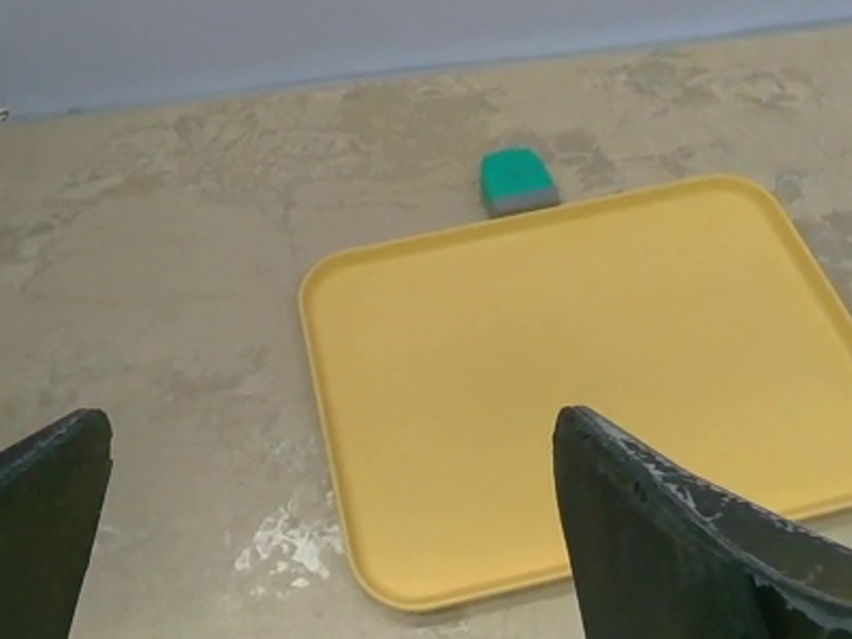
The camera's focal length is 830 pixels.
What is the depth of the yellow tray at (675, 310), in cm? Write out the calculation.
Actual size ≈ 30.8 cm
Opposite edges: (328, 445), (851, 318)
Size in pixels = √((851 − 328)² + (445 − 318)²) = 538 px
Distance = focal length × actual size / size in pixels = 830 × 30.8 / 538 = 47.5 cm
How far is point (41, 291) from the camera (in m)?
0.536
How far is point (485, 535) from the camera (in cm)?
42.6
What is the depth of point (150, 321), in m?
0.517
